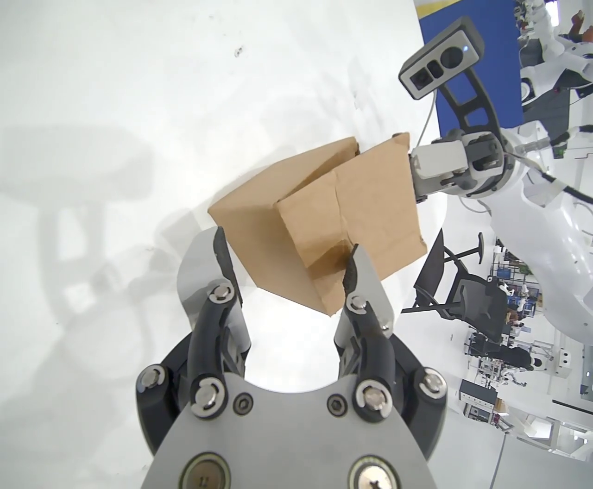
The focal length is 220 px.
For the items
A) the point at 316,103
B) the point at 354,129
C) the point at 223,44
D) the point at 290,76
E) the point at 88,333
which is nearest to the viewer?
the point at 88,333

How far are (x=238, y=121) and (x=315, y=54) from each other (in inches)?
4.87

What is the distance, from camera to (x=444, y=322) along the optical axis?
354.1cm

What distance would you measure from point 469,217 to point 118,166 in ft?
17.22

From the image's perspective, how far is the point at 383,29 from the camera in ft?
0.95

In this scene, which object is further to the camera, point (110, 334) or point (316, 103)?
point (316, 103)

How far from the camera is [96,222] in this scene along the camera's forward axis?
0.12 m

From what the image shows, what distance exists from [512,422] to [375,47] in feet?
26.98

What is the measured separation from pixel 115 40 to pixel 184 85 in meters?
0.04

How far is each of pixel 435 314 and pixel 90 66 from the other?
3.88 meters

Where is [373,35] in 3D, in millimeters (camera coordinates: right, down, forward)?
(113, -285, 276)

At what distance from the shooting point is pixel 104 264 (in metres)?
0.12

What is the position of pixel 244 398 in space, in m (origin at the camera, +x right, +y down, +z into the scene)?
(-0.012, 0.041, 0.061)

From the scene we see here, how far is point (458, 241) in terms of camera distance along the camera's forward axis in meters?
3.60

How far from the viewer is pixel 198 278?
0.10m

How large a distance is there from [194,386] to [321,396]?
1.40 inches

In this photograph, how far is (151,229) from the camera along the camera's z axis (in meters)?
0.14

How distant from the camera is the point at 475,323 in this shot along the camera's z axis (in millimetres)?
1217

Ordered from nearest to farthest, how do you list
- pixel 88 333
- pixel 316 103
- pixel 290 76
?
pixel 88 333 → pixel 290 76 → pixel 316 103

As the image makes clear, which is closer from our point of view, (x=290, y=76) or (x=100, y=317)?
(x=100, y=317)

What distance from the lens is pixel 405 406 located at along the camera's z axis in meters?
0.07

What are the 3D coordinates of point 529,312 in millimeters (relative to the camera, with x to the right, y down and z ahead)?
(6530, 1679, 5502)

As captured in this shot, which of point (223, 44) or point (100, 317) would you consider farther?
point (223, 44)
